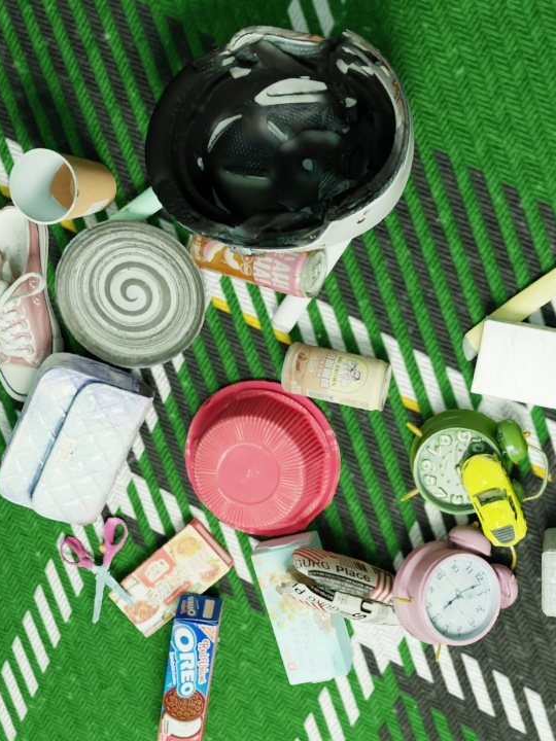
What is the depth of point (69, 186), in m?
1.008
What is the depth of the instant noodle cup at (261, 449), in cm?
110.1
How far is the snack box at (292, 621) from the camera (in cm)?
113.0
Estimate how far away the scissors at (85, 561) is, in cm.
117.9
